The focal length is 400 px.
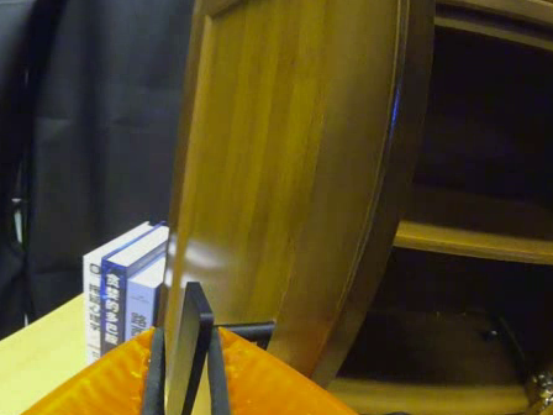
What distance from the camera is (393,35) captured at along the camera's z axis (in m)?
0.097

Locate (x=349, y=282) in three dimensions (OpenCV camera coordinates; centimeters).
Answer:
(2.4, 2.7, 12.2)

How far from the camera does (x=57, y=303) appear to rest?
2.356 feet

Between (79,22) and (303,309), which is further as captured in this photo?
(79,22)

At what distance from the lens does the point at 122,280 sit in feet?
1.378

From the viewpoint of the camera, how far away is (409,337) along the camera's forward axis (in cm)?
53.3

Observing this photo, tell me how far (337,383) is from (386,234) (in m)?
0.376

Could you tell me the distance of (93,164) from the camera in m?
0.683

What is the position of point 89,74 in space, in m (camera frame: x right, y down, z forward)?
(-0.338, -0.273, 0.623)

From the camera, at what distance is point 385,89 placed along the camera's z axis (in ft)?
0.340

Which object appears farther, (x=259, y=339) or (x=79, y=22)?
(x=79, y=22)

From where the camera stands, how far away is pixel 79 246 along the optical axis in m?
0.714

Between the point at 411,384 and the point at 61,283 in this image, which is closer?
the point at 411,384

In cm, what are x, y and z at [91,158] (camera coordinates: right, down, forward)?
(-34.6, -9.9, 68.0)

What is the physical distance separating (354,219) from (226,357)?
0.206 ft

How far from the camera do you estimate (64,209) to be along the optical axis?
0.666 metres

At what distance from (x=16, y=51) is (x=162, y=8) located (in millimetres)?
316

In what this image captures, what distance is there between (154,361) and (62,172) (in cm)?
64.7

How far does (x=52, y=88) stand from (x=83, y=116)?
85mm

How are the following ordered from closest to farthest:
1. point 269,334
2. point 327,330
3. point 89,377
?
point 89,377
point 327,330
point 269,334

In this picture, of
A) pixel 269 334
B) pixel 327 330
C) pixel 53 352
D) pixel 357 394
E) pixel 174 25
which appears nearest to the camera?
pixel 327 330

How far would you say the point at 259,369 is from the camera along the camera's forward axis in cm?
11.1

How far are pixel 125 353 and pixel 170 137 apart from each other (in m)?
0.682
